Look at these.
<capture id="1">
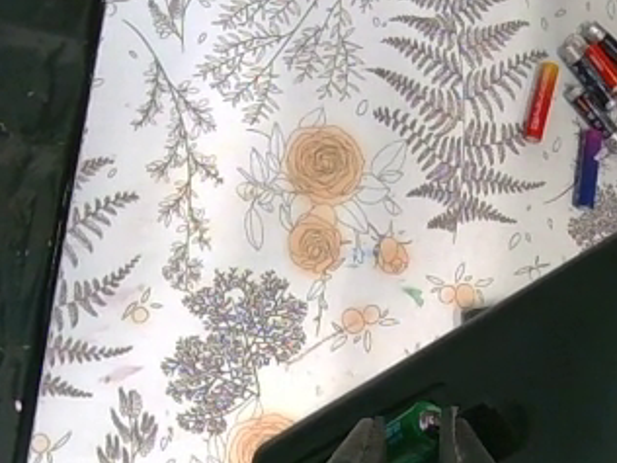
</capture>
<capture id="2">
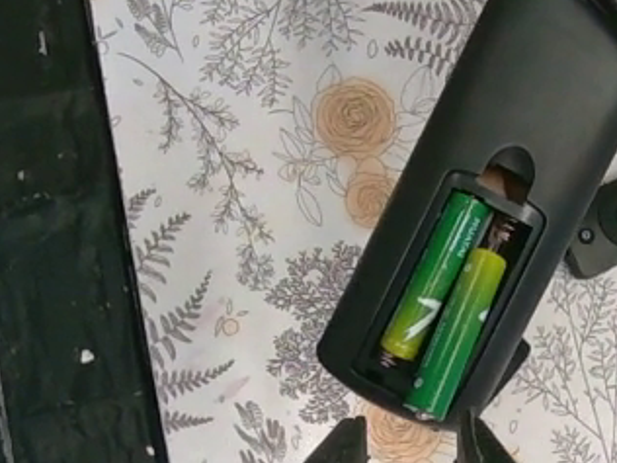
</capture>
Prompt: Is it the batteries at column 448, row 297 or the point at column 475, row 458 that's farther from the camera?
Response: the batteries at column 448, row 297

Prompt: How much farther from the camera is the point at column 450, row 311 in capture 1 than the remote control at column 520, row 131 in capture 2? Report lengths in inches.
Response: 8.3 in

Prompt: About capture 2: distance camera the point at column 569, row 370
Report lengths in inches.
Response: 13.9 in

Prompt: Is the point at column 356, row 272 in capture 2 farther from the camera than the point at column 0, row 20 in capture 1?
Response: nope

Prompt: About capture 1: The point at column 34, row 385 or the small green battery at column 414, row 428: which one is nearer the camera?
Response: the small green battery at column 414, row 428

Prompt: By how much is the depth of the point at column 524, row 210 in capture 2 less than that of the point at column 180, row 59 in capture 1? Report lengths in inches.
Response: 8.5 in

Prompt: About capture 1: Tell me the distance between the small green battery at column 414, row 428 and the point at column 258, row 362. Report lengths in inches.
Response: 9.2 in

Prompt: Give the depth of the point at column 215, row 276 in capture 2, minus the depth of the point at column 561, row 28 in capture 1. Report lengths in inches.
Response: -2.3 in

